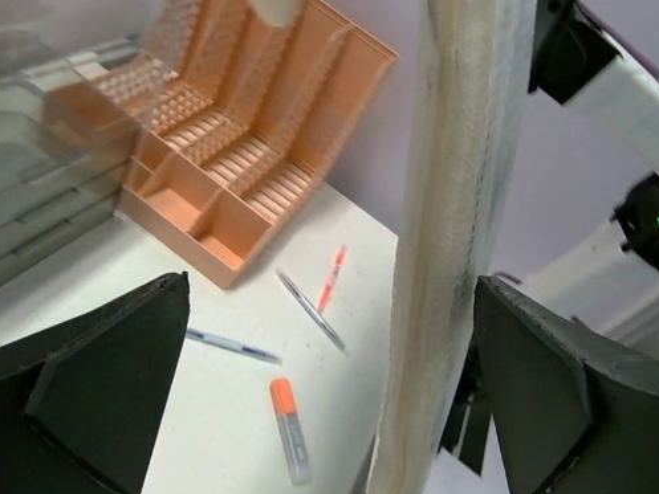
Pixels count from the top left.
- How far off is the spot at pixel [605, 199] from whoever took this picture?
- Approximately 82 centimetres.
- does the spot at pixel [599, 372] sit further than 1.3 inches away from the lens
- yes
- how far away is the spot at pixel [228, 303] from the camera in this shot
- Close to 68 centimetres.
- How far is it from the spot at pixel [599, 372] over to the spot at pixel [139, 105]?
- It comes to 56 centimetres.
